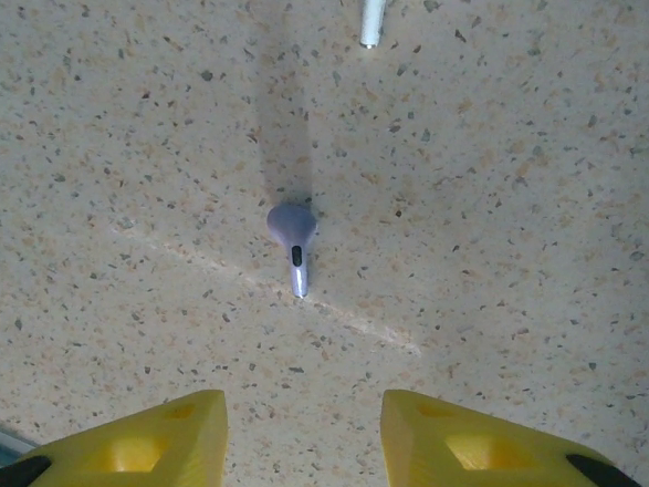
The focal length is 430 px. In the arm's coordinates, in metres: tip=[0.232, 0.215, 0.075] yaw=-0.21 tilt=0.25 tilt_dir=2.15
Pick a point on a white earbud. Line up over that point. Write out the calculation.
White earbud: at (373, 13)
Spot straight below the gripper: (335, 296)
Offset right in the picture ≈ 0.011 m
Offset up in the picture ≈ 0.088 m
Picture right, in the arm's axes = (cos(yaw), sin(yaw)) = (cos(-0.21), sin(-0.21)) = (0.978, -0.208)
Picture up, in the arm's axes = (-sin(yaw), cos(yaw)) = (0.208, 0.978)
Move = offset right · picture right + offset up · picture up = 0.011 · (0.978, -0.208) + 0.088 · (0.208, 0.978) = (0.029, 0.084) m
New position = tip + move = (0.232, 0.215) + (0.029, 0.084) = (0.261, 0.299) m
Distance to move = √(0.029² + 0.084²) = 0.089 m
Lined up to begin with (within 0.02 m)? 0.089 ≥ 0.02, so no
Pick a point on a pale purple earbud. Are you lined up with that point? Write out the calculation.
Pale purple earbud: at (293, 240)
Spot straight below the gripper: (335, 296)
Offset right in the picture ≈ -0.012 m
Offset up in the picture ≈ 0.023 m
Picture right, in the arm's axes = (cos(yaw), sin(yaw)) = (cos(-0.21), sin(-0.21)) = (0.978, -0.208)
Picture up, in the arm's axes = (-sin(yaw), cos(yaw)) = (0.208, 0.978)
Move = offset right · picture right + offset up · picture up = -0.012 · (0.978, -0.208) + 0.023 · (0.208, 0.978) = (-0.007, 0.025) m
New position = tip + move = (0.232, 0.215) + (-0.007, 0.025) = (0.225, 0.240) m
Distance to move = √((-0.007)² + 0.025²) = 0.026 m
Lined up (within 0.02 m)? 0.026 ≥ 0.02, so no
